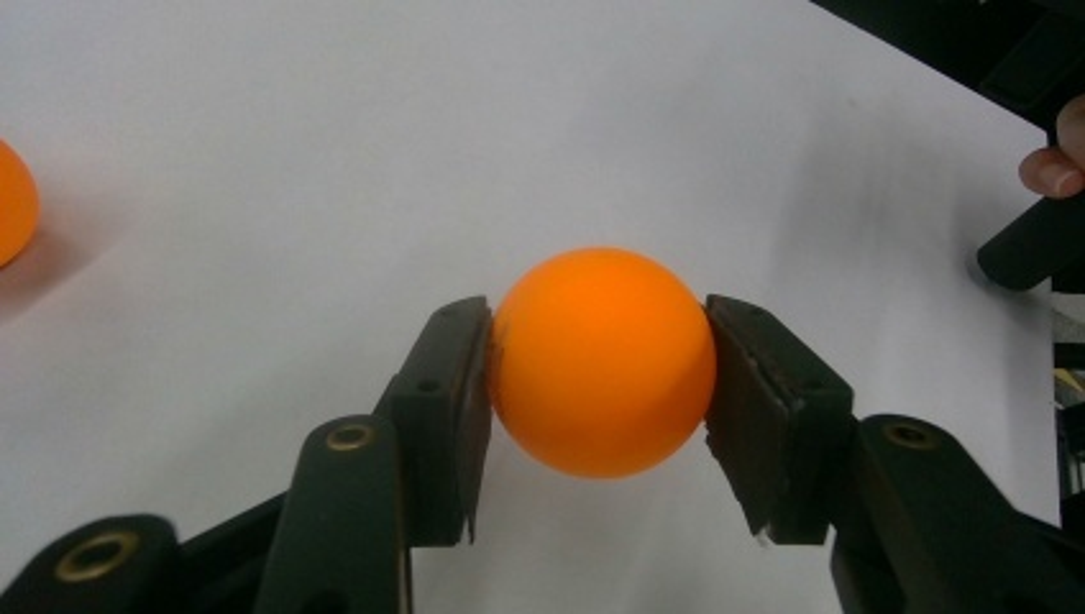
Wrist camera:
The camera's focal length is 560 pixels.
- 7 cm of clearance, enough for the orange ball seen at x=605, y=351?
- Yep
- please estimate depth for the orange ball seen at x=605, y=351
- Around 2.9 in
